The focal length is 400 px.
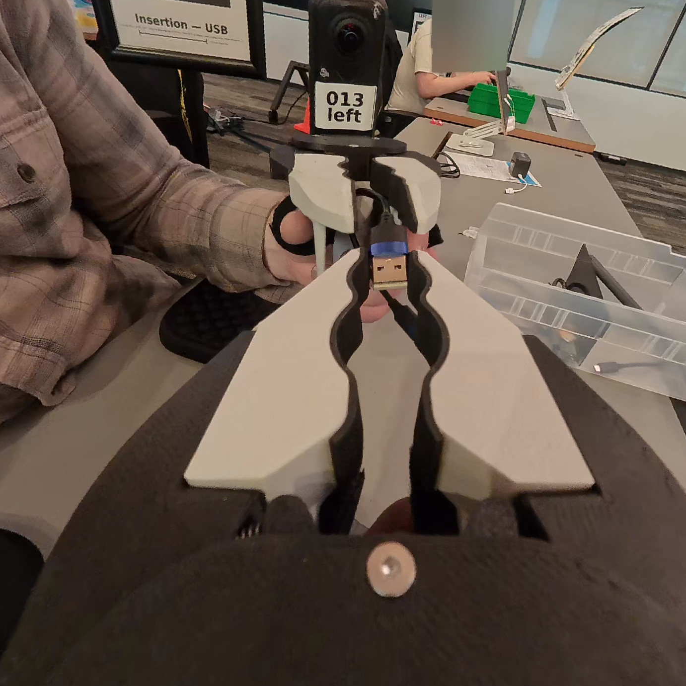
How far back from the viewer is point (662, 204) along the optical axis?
3.126 metres

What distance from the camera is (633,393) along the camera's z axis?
421mm

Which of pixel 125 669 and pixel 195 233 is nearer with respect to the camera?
pixel 125 669

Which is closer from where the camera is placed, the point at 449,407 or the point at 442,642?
the point at 442,642

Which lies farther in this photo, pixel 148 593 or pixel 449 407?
pixel 449 407

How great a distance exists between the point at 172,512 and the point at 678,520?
0.075m

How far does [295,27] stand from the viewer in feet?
13.177

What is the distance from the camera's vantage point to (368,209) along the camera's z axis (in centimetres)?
19.4

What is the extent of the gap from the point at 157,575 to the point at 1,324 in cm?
33.0

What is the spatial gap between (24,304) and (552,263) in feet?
1.966

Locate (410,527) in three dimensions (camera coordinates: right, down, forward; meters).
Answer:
(0.051, 0.126, 0.296)

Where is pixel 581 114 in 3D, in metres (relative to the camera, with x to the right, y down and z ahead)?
(2.674, -2.555, 3.877)

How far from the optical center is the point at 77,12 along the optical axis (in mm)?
1973

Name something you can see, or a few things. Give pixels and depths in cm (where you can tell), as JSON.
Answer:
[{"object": "clear plastic bin", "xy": [635, 314]}, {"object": "USB plug", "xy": [389, 272], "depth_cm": 13.6}]

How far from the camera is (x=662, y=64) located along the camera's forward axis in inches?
135.18

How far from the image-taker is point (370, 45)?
21.5 centimetres

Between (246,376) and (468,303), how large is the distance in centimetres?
5.8

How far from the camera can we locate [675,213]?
2967mm
